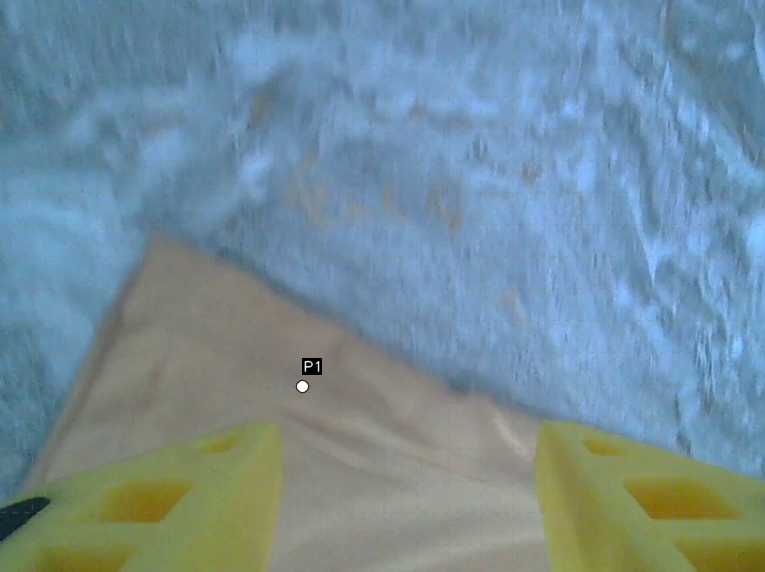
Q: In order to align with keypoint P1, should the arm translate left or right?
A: Left
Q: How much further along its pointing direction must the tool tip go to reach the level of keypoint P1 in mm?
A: 58 mm
